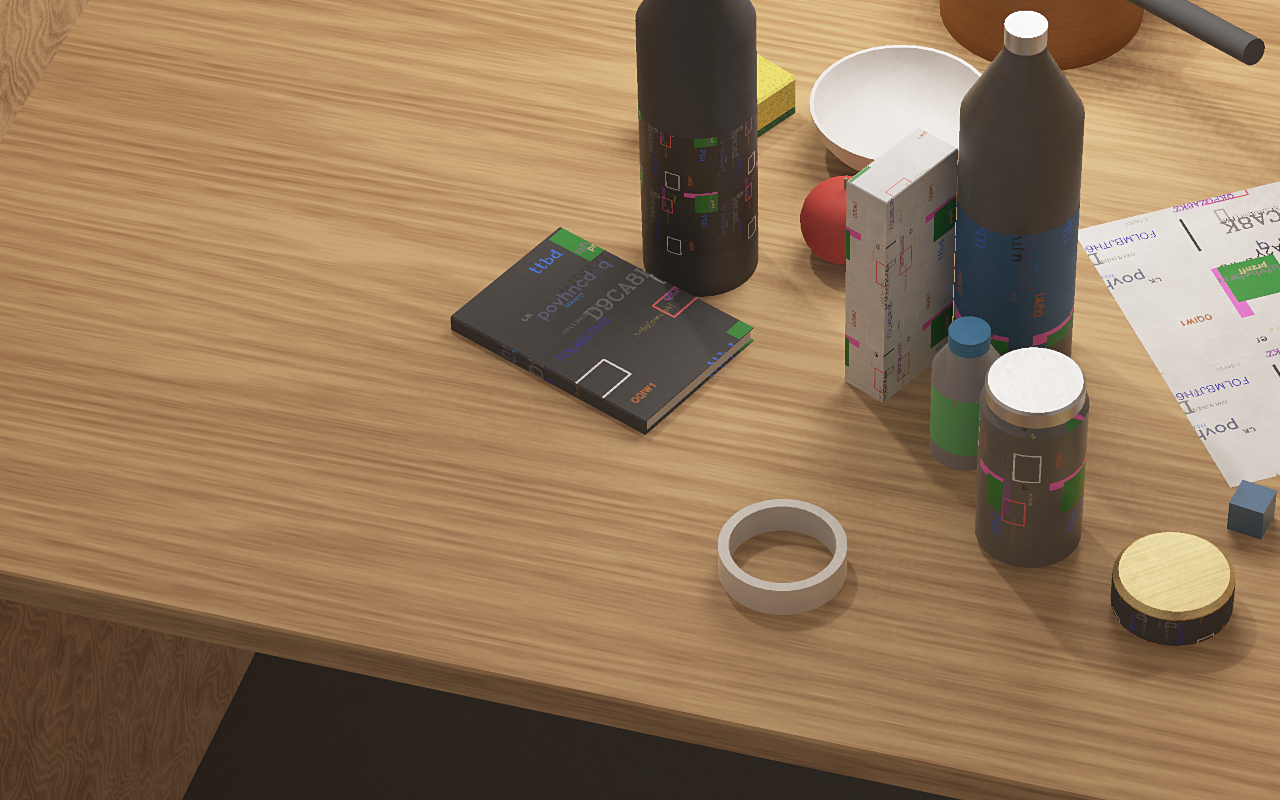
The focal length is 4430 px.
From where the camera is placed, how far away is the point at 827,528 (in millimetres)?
3127

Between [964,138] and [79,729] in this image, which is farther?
[79,729]

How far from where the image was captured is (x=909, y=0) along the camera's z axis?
141.43 inches

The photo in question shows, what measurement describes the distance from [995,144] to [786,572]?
1.098 ft

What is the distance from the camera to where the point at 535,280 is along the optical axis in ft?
10.942

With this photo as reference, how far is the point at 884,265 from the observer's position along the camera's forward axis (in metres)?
3.154

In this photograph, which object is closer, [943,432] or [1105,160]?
[943,432]

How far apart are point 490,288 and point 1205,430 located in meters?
0.546

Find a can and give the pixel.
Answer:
(1172,589)

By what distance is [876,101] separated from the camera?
348.3cm

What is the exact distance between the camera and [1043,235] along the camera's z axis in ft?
10.329

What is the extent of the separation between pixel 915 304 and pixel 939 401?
0.089 metres

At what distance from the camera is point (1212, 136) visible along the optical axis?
3.459 meters

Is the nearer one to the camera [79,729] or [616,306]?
[616,306]

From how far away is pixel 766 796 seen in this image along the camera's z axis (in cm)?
422.0

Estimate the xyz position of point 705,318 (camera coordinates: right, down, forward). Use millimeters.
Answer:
(49, -61, 3299)

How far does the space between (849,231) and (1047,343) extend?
0.586 ft

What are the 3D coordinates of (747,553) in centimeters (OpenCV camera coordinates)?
(7.6, 10.9, 313.8)
